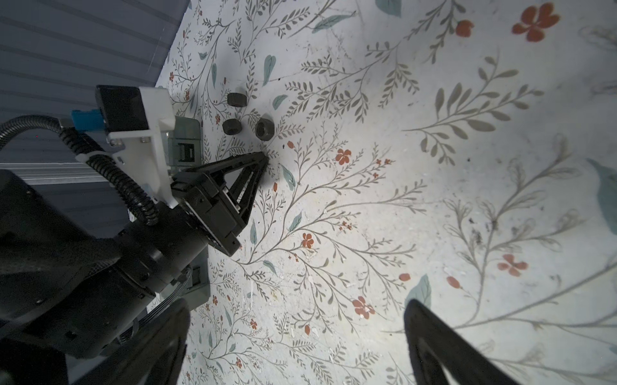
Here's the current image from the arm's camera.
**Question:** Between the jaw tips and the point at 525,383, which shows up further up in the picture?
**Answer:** The jaw tips

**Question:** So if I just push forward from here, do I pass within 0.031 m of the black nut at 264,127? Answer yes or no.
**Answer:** No

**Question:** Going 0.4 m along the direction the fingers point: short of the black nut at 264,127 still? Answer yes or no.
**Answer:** No

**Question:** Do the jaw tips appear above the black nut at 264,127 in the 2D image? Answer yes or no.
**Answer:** No

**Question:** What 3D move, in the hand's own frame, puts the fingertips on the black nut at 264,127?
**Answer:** 0.035 m left, then 0.033 m up, then 0.192 m forward

